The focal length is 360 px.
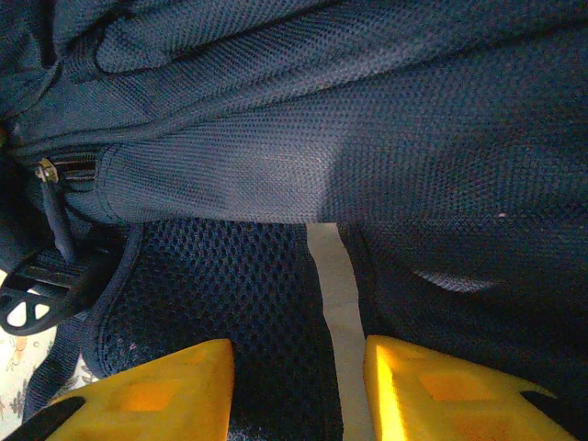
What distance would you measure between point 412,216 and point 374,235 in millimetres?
16

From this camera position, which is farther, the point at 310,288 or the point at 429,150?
the point at 310,288

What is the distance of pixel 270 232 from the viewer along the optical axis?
108 millimetres

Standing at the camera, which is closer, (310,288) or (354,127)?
(354,127)

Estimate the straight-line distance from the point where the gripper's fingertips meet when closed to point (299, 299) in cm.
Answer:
1.6

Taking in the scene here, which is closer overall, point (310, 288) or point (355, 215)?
point (355, 215)

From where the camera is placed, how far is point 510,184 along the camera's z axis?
6.5 centimetres

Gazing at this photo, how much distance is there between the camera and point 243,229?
0.361 ft

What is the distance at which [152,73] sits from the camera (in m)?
0.09

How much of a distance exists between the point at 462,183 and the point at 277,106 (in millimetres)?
40

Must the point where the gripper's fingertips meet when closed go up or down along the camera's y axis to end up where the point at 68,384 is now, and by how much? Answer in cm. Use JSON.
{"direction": "down", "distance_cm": 5.4}

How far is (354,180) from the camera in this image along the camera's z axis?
0.237 ft

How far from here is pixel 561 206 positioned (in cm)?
6.4

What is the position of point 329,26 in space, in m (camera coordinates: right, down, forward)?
(0.006, -0.035, 0.065)

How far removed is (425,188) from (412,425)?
43mm

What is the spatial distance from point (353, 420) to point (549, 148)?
92 millimetres

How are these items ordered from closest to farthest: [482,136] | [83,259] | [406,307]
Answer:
[482,136], [406,307], [83,259]

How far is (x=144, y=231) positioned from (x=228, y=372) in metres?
0.06

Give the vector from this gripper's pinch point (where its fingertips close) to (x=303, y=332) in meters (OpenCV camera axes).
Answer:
(0.001, -0.005, 0.006)

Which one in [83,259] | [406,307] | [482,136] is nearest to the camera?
[482,136]

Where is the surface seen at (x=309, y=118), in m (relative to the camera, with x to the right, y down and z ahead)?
(0.002, -0.020, 0.071)

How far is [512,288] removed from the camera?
0.08m

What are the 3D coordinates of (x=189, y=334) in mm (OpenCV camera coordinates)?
(-31, 33, 104)

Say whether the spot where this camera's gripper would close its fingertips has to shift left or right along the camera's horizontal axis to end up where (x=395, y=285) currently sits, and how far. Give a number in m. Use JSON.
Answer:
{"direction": "right", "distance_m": 0.024}

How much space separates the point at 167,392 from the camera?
7.0cm

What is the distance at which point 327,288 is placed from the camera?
124 millimetres
